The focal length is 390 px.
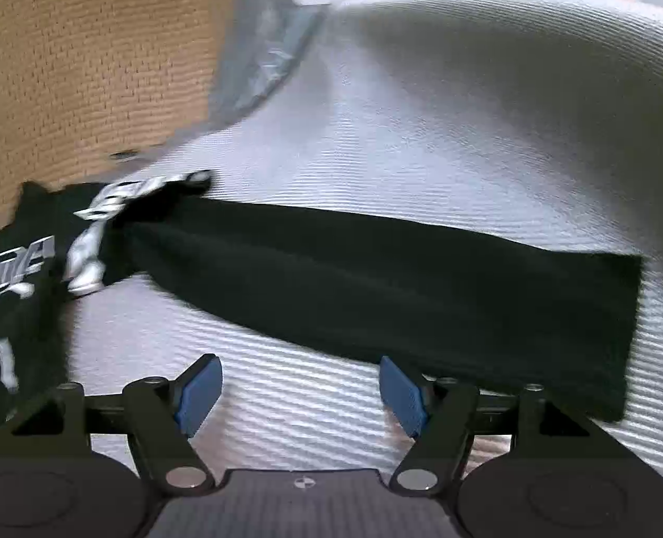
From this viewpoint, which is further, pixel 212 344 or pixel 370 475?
pixel 212 344

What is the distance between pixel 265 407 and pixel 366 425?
49 mm

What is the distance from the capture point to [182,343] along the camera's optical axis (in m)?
0.219

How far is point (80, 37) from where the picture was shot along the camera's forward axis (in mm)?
380

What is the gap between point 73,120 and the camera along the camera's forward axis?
1.392ft

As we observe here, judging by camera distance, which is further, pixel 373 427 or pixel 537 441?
pixel 373 427

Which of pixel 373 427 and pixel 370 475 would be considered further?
pixel 373 427

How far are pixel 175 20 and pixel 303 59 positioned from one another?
0.195 metres

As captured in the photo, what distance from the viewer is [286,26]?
48.5 centimetres

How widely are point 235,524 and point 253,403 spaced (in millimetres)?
139

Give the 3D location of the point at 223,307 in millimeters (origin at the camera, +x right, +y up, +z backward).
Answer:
(-64, -23, -227)

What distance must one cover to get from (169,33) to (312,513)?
0.573 metres

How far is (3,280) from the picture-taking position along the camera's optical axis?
31.0 centimetres

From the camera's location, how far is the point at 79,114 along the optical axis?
0.426m

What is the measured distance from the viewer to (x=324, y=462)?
149mm

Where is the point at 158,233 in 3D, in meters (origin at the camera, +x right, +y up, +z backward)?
(-0.131, 0.027, -0.278)

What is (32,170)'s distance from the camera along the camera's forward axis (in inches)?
16.63
